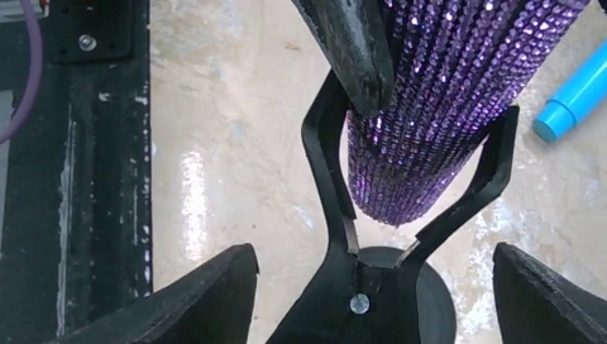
What's the distance from my viewpoint to the spot at [98, 197]? Use a full sentence.
The distance from the camera to the spot at [98, 197] is 17.8 inches.
Nearer to camera: the spot at [143, 75], or the spot at [534, 275]? Use a full sentence.
Of the spot at [143, 75] and the spot at [534, 275], the shallower in depth is the spot at [534, 275].
Estimate how far from the lens the spot at [229, 196] is. Use a full sentence.
Judging by eye, the spot at [229, 196] is 17.4 inches from the camera.
How much distance separates the camera from the spot at [195, 22]? Use a full sentence.
Measured from the camera, the spot at [195, 22] is 19.7 inches away.
The spot at [309, 41] and the spot at [183, 311]: which one is nearer to the camera? Use a full sentence.
In the comparison between the spot at [309, 41] and the spot at [183, 311], the closer to the camera is the spot at [183, 311].
Measure the straight-line distance from the spot at [229, 196] to the spot at [183, 311]. Use a full sentence.
The spot at [229, 196] and the spot at [183, 311] are 13.4 inches apart.
Please compute the straight-line distance between the spot at [143, 75] and the spot at [534, 275]. Use a full sentence.
The actual distance between the spot at [143, 75] and the spot at [534, 275] is close to 16.7 inches.
